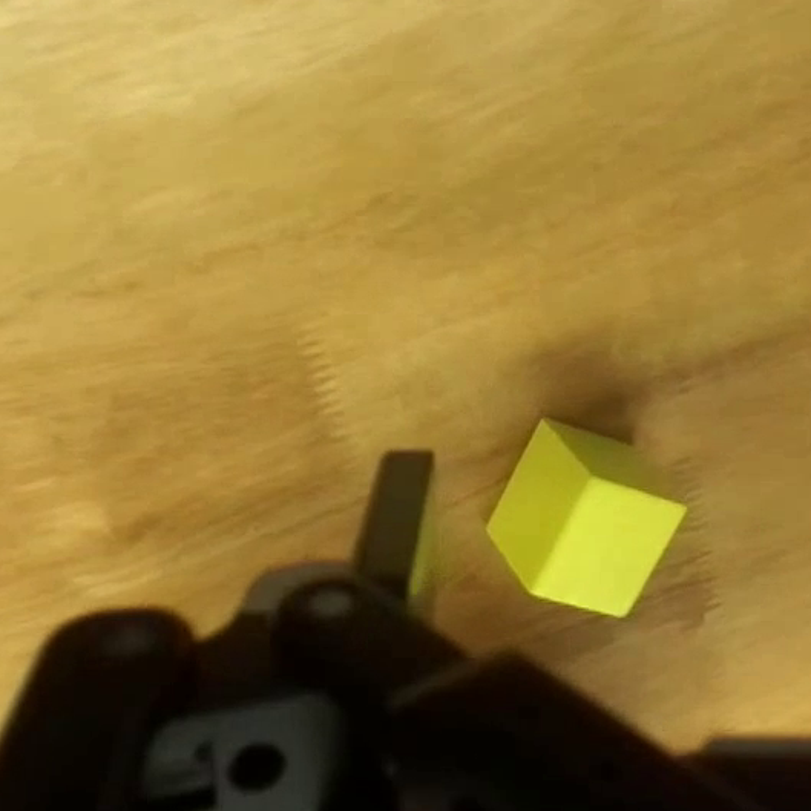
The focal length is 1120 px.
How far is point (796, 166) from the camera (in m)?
0.27
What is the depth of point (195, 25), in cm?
22.4
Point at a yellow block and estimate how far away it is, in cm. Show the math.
Position in the image: (586, 517)
Endpoints: (541, 595), (625, 445)
Size in pixels = √((625 - 541)² + (595 - 445)²) = 172 px
Real size ≈ 4.3 cm
Depth = focal length · real size / size in pixels = 1120 · 4.3 / 172 = 28.0 cm
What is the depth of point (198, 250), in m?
0.24
